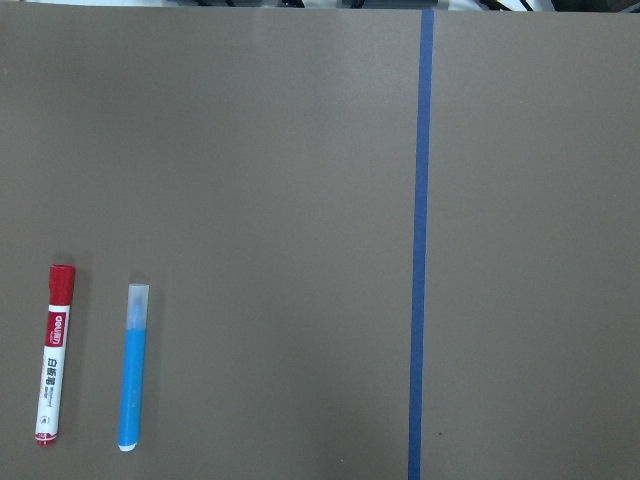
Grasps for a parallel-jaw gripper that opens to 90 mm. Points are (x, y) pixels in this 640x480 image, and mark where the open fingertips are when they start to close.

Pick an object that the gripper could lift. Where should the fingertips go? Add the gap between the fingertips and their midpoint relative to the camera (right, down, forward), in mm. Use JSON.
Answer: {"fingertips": [[113, 363], [157, 366]], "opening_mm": 36, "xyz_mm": [-149, 102, 373]}

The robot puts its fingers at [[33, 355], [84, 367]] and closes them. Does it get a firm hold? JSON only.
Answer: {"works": true}

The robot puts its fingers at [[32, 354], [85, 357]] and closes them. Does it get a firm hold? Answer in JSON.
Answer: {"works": true}

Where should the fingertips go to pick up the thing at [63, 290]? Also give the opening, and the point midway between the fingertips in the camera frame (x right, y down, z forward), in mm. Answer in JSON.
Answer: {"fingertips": [[37, 351], [80, 355]], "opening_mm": 36, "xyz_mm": [-211, 93, 371]}

